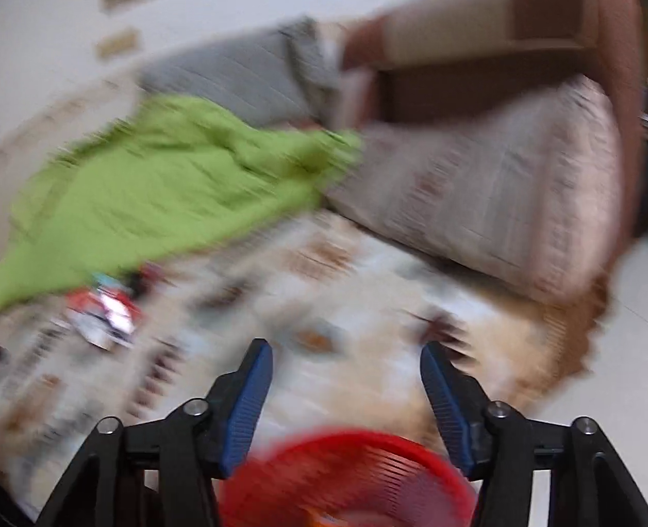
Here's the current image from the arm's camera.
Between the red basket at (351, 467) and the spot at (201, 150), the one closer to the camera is the red basket at (351, 467).
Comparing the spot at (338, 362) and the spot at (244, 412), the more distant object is the spot at (338, 362).
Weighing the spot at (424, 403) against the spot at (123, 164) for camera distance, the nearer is the spot at (424, 403).
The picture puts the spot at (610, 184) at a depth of 26.1 cm.
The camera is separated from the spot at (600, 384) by 54.1 cm.
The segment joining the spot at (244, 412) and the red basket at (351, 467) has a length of 22.2 cm.
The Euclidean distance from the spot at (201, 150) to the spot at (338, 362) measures 73.3 cm.
